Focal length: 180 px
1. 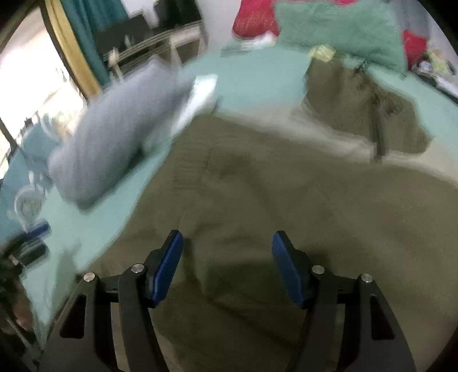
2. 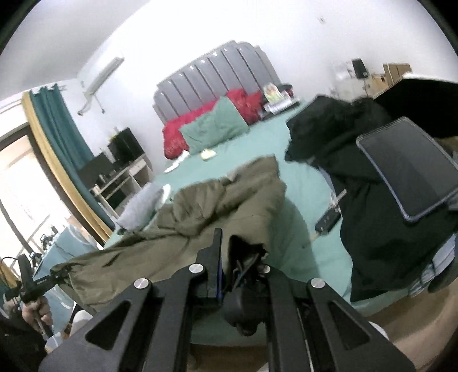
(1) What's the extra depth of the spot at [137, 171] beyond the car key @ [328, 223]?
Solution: About 172.9 centimetres
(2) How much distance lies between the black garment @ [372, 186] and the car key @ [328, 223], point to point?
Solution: About 12.4 centimetres
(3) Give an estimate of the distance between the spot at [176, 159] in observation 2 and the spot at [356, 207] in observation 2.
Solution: About 166.9 centimetres
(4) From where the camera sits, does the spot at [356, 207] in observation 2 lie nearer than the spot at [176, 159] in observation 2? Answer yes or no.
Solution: Yes
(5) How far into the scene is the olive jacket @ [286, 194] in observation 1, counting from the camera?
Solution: About 15.3 centimetres
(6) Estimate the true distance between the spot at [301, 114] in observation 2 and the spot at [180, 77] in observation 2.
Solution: About 168.4 centimetres
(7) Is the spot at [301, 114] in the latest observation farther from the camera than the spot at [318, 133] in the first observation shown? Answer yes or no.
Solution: Yes
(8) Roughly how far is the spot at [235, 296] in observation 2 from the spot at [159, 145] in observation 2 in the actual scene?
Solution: About 244.4 centimetres
